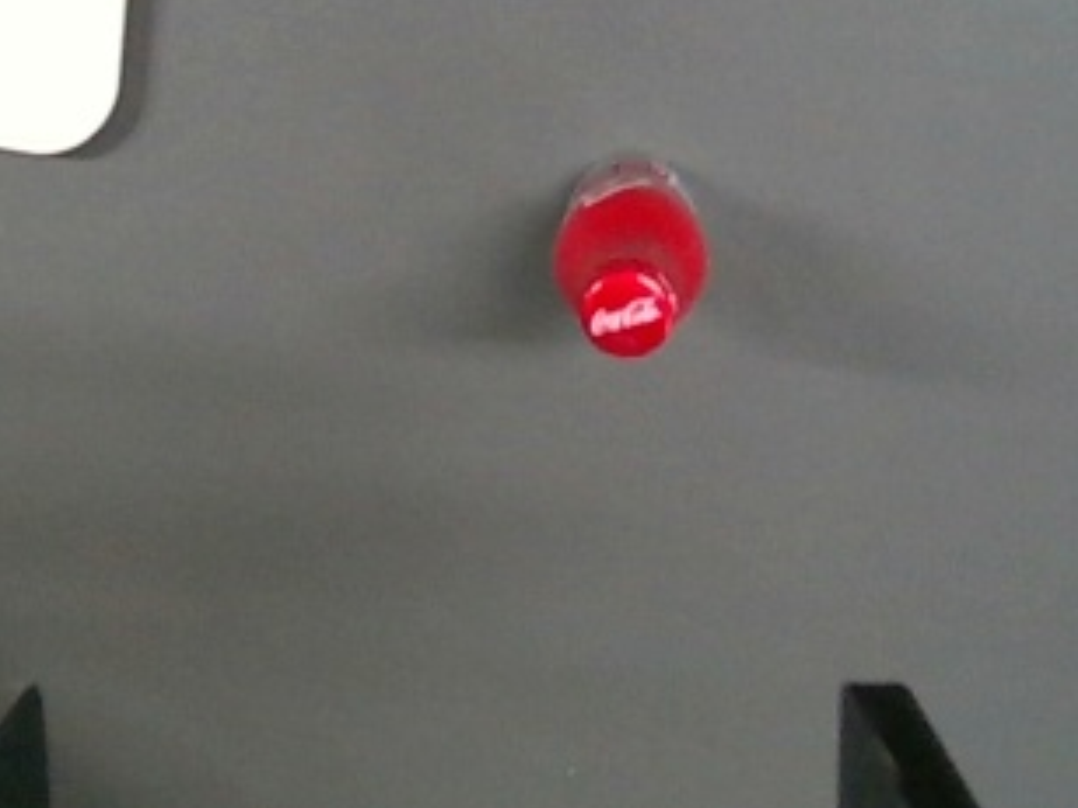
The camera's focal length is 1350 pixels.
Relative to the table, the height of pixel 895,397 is 0 mm.
